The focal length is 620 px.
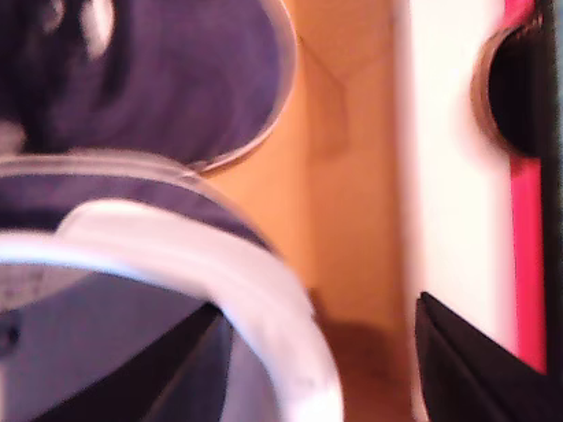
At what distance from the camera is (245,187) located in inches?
9.91

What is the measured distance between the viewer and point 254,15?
0.203 metres

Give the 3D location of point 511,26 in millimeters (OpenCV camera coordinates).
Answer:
(66, -53, 173)

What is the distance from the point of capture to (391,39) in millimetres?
207

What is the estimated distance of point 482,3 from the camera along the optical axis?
0.583 feet

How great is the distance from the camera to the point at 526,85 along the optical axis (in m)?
0.172

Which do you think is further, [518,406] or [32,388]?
[32,388]

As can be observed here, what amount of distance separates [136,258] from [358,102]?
12.5 cm

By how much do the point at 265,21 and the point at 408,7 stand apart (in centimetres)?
4.8

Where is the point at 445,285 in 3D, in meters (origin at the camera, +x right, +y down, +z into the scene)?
(0.052, 0.024, 0.198)

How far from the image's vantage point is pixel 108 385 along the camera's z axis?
9.4 cm

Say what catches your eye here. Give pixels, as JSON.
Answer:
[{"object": "blue shoe", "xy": [85, 29]}]

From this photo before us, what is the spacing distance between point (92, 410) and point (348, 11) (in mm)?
176

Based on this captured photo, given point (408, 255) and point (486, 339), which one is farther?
point (408, 255)

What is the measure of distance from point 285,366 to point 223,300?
0.018 m

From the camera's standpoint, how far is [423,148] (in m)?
0.199

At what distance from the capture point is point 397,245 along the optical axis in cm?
21.5

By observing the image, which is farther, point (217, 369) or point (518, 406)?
point (217, 369)
